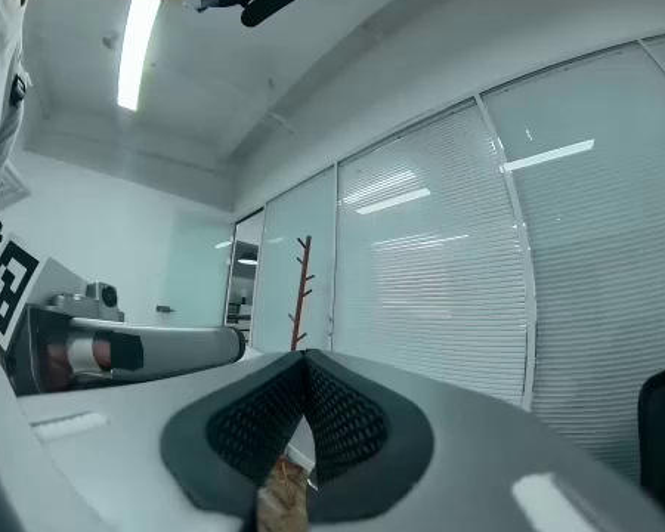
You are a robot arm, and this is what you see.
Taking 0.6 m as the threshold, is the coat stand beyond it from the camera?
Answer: Yep.
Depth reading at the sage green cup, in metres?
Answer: No sage green cup in view.
